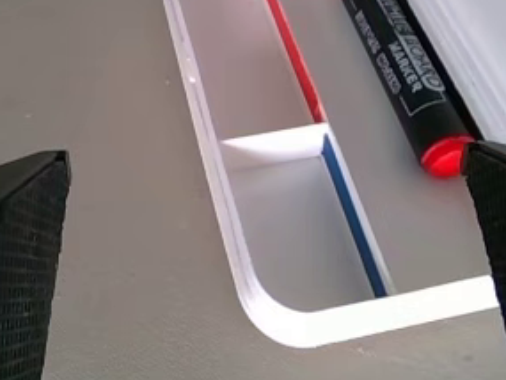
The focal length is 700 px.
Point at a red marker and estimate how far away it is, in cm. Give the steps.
Pixel: (432, 125)
Edges: (371, 60), (417, 37)
Apparent span = √((417 - 371)² + (60 - 37)²) = 51 px
Actual span ≈ 1.8 cm
Distance = focal length · actual span / apparent span = 700 · 1.8 / 51 = 24.7 cm
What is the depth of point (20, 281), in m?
0.079
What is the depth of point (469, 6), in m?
0.242
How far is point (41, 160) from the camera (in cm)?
9.5
